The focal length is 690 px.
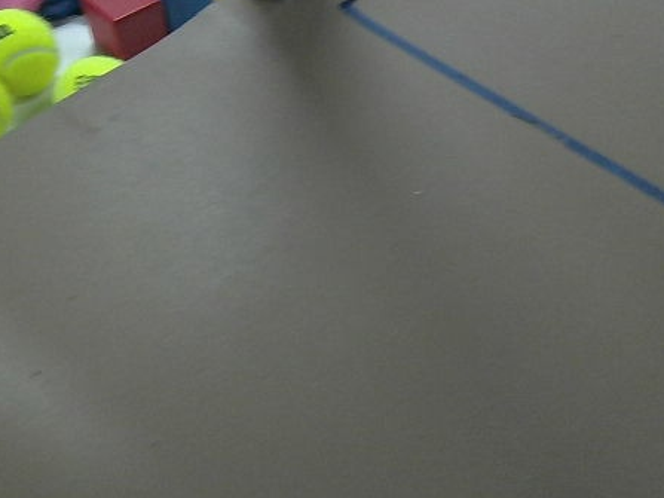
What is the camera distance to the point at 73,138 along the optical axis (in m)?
0.40

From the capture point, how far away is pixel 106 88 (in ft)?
1.40

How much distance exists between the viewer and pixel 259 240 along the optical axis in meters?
0.37

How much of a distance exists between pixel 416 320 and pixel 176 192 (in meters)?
0.15

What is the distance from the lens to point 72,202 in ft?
1.22

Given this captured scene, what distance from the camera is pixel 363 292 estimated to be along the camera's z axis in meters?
0.36

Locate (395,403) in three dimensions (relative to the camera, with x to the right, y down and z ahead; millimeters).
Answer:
(29, 72, 324)

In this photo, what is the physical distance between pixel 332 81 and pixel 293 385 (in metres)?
0.21

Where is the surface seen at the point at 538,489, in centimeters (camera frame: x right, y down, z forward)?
(9.0, 10.5, 30.8)

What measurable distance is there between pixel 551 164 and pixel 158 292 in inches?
9.58

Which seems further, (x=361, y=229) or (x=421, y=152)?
(x=421, y=152)

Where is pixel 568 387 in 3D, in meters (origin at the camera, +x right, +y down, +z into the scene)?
(0.113, 0.066, 0.337)

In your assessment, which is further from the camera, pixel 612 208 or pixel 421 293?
pixel 612 208

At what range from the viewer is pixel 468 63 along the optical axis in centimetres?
46.8

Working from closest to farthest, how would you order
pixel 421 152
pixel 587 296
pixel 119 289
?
pixel 119 289 → pixel 587 296 → pixel 421 152

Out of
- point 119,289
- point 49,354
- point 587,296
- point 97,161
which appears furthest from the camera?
point 97,161

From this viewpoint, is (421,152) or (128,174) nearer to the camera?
(128,174)

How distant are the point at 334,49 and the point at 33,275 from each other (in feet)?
0.80

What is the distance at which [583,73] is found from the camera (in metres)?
0.47

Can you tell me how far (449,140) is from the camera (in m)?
0.42

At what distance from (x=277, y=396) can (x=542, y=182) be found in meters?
0.21

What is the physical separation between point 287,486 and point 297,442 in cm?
2.0

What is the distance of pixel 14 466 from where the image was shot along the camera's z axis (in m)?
0.29
